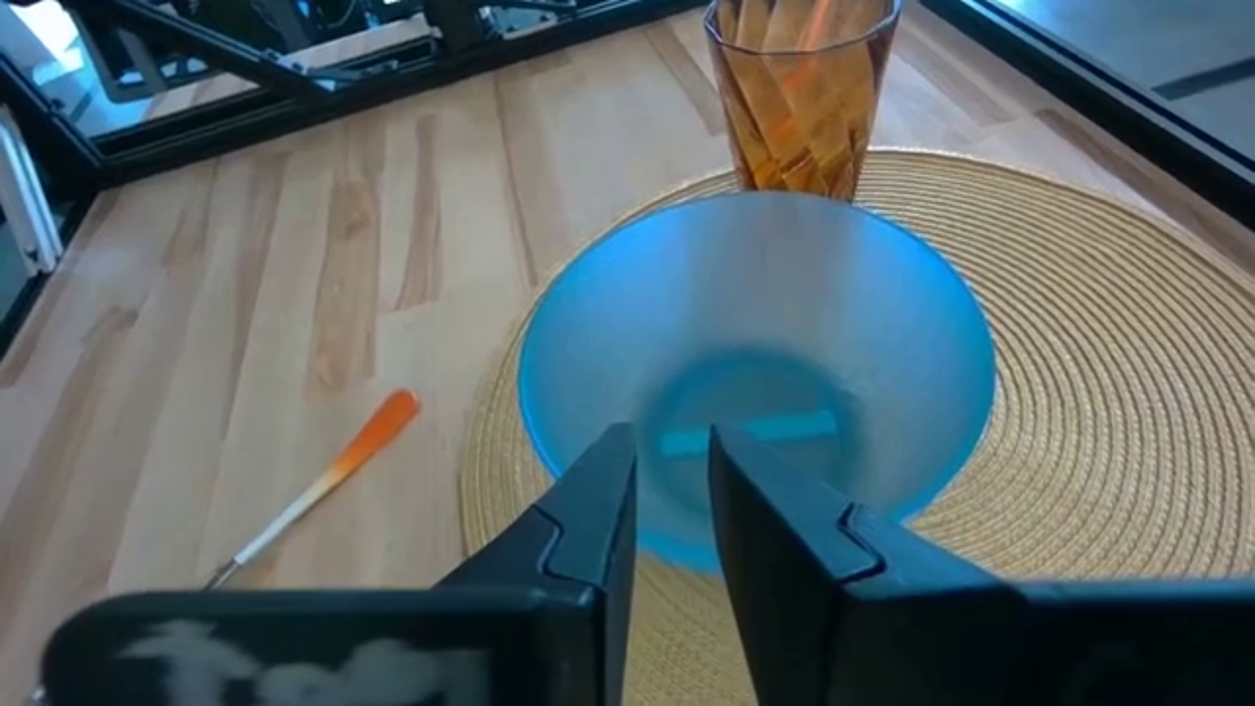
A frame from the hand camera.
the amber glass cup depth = 28.5 centimeters
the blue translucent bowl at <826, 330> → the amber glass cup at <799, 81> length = 11.4 centimeters
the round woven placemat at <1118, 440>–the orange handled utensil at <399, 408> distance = 33.2 centimeters
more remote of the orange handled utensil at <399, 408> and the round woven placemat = The orange handled utensil
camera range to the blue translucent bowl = 30.1 centimeters
